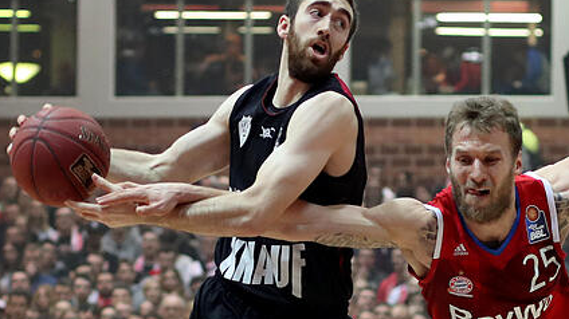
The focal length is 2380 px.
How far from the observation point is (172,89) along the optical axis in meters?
27.6

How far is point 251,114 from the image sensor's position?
8.32 m

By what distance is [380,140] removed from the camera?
88.9 ft

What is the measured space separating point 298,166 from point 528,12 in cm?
1908

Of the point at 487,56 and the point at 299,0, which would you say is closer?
the point at 299,0

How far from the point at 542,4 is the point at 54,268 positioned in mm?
7556

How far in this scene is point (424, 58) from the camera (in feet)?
88.6

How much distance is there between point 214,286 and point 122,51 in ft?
64.0

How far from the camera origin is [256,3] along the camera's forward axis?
27.3 m

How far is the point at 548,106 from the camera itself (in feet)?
86.1

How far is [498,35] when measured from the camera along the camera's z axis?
26549 mm

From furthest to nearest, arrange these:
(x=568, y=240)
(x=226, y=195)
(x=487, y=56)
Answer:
(x=487, y=56), (x=568, y=240), (x=226, y=195)

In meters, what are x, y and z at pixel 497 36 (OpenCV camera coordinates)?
(2.38, -1.37, 26.55)

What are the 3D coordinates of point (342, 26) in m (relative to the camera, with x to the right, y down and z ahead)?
(0.20, -0.46, 8.23)

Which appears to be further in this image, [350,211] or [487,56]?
[487,56]

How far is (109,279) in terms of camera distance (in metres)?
20.1

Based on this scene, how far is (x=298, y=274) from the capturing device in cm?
805

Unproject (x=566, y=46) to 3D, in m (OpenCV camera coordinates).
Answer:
(3.11, -1.25, 26.14)

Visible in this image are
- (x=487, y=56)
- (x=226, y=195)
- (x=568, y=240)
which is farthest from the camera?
(x=487, y=56)

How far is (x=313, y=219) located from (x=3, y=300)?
1243 cm

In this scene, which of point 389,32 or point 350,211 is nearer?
point 350,211

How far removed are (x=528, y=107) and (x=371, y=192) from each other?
311 centimetres

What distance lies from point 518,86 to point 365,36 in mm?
1943
